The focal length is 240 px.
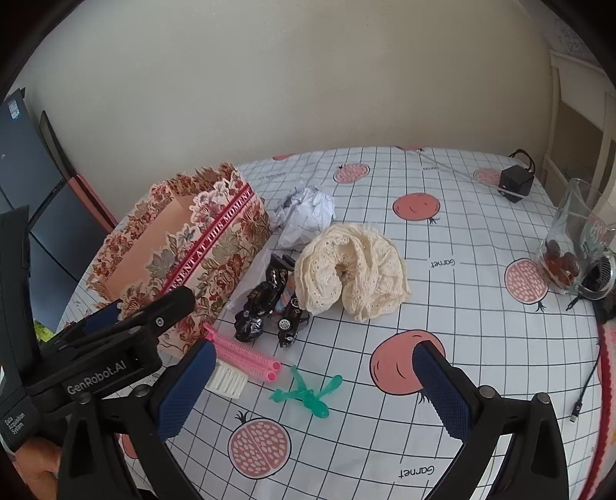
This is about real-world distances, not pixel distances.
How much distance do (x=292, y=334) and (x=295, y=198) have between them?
16.5 centimetres

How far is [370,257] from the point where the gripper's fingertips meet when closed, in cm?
9.3

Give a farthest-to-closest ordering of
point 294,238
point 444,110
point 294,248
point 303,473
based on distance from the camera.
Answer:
point 444,110 > point 294,248 > point 294,238 > point 303,473

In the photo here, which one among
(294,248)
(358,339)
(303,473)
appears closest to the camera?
(303,473)

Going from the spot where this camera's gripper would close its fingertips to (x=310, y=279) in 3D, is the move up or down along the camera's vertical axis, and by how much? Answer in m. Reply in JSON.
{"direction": "up", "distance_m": 0.030}

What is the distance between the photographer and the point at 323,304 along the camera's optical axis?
19.6 centimetres

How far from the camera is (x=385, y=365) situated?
0.195 m

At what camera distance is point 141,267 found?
0.360 m

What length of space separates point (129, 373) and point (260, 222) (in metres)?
0.274

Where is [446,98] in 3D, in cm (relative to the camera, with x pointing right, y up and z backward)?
(27.7, 35.8, -33.0)

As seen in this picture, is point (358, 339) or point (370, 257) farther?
point (358, 339)

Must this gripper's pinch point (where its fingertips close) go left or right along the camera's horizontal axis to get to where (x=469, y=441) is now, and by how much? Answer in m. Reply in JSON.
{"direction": "right", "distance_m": 0.043}

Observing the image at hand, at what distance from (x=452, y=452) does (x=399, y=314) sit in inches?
5.80

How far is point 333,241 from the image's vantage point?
0.200 meters

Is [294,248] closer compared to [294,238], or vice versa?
[294,238]

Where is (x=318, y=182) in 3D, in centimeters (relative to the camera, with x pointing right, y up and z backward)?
(1.0, 15.8, -40.0)

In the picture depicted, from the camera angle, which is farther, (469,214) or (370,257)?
(469,214)

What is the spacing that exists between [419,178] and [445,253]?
162 mm

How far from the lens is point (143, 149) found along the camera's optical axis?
669mm

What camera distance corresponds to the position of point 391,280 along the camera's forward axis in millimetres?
219

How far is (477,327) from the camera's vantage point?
0.608 feet

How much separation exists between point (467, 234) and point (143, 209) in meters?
0.515

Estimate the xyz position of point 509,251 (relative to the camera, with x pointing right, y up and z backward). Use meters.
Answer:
(0.243, 0.025, -0.217)

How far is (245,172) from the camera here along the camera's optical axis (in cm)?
52.3

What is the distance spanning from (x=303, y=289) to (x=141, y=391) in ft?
0.475

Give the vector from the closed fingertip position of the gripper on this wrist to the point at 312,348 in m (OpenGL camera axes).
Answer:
(-0.001, -0.040, -0.096)

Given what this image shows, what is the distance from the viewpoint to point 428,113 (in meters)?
0.375
